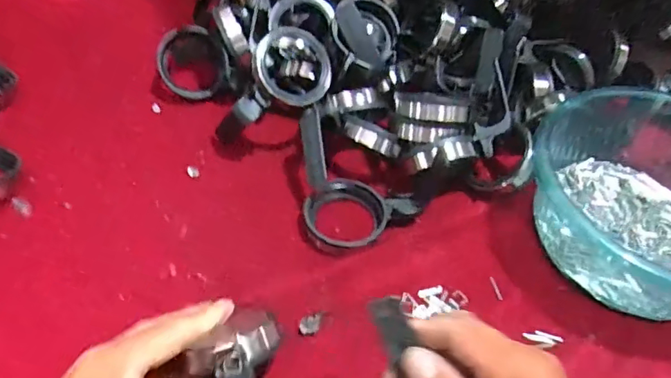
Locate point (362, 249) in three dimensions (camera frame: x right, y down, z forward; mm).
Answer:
(24, 54, 468)

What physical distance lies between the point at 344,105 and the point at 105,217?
0.24 m

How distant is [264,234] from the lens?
1.575 ft

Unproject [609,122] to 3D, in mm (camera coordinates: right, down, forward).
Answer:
(264, -64, 506)

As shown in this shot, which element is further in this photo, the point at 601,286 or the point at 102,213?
the point at 102,213

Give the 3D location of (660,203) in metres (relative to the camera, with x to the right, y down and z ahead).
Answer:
(0.317, 0.014, 0.512)

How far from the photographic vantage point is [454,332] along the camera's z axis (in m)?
0.29

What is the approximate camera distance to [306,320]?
0.41 m

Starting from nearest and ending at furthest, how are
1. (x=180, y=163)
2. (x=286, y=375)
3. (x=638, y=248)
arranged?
(x=286, y=375) < (x=638, y=248) < (x=180, y=163)

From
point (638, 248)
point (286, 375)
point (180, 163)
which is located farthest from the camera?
point (180, 163)

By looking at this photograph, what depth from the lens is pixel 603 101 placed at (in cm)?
48.8

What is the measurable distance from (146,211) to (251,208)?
0.313ft

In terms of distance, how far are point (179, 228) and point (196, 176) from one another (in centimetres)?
6.5

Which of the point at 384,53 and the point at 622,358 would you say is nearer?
the point at 622,358

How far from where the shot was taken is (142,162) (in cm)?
52.1

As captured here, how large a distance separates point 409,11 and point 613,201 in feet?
0.97

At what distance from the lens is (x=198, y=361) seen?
34.2 cm

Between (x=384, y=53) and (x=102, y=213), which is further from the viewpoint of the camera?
(x=384, y=53)

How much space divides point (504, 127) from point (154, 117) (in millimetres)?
359

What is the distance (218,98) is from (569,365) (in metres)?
0.43

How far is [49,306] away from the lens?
0.42 m

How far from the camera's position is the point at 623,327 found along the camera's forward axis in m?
0.42

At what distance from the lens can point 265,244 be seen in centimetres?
47.3
